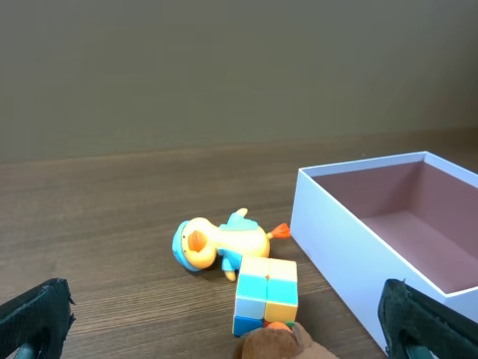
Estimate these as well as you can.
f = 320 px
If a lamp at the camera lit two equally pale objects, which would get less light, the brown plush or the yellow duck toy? the yellow duck toy
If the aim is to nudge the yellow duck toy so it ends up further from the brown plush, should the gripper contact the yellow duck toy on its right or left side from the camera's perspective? right
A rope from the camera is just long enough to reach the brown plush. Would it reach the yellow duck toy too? no
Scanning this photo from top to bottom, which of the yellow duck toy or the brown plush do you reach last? the brown plush
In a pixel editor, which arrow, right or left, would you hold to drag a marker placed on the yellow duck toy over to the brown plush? right
